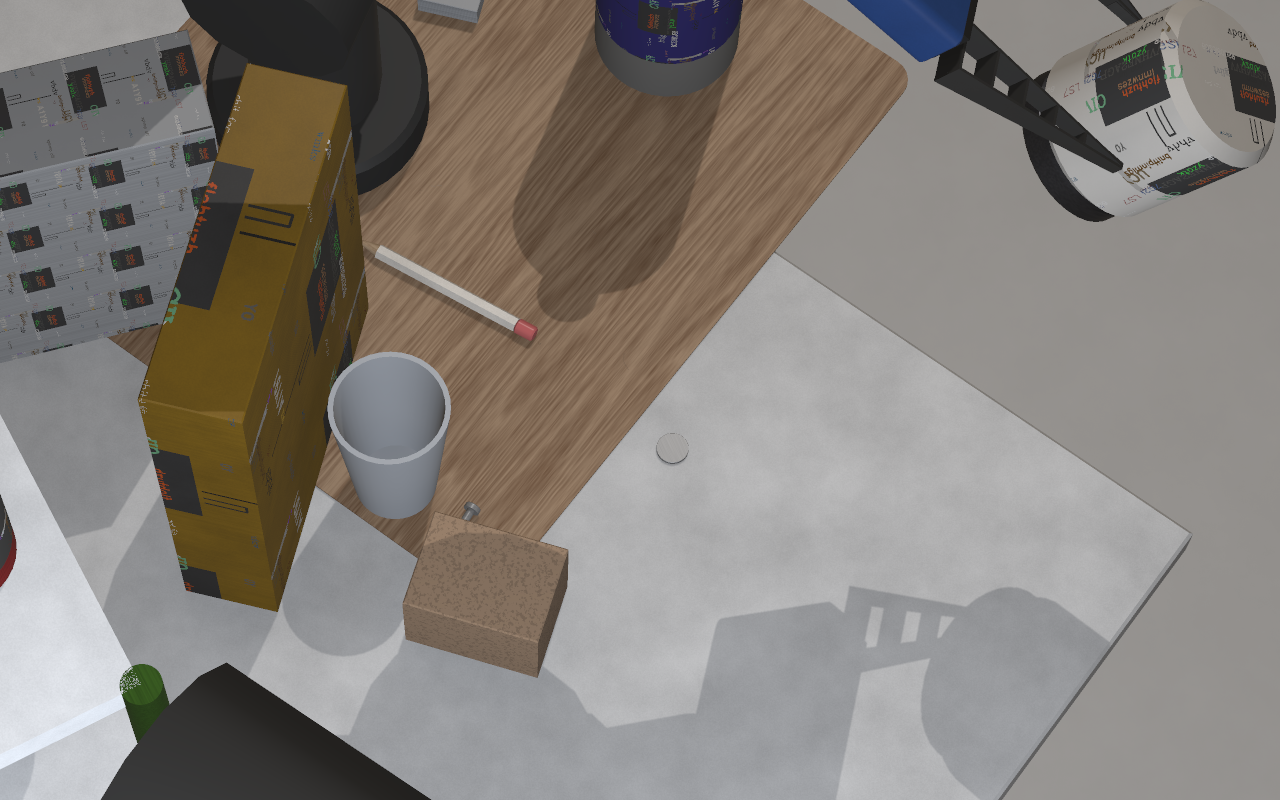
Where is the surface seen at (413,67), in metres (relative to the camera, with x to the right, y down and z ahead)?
(-0.134, -0.197, 2.059)

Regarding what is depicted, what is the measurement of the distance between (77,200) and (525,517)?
318 mm

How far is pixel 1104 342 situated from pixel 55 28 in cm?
107.8

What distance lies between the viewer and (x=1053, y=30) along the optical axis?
2987 mm

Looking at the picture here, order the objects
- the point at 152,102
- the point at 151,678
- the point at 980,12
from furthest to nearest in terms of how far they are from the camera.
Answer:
the point at 980,12 > the point at 152,102 > the point at 151,678

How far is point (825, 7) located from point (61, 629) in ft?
5.225

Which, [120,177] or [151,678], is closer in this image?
[151,678]

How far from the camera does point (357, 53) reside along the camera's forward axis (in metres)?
1.972

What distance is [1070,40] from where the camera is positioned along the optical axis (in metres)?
2.984

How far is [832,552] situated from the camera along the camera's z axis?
198.1cm

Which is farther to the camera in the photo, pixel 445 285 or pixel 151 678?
pixel 445 285

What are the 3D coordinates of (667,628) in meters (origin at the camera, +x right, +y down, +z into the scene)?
(0.016, 0.129, 1.960)

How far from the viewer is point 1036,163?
174.8 centimetres

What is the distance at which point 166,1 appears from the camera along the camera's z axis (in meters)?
2.114

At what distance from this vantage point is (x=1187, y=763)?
2.723 m

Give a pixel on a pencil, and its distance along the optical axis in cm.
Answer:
(452,290), 203.0 cm

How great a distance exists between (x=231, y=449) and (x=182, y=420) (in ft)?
0.109

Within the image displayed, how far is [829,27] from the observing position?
211.9 cm
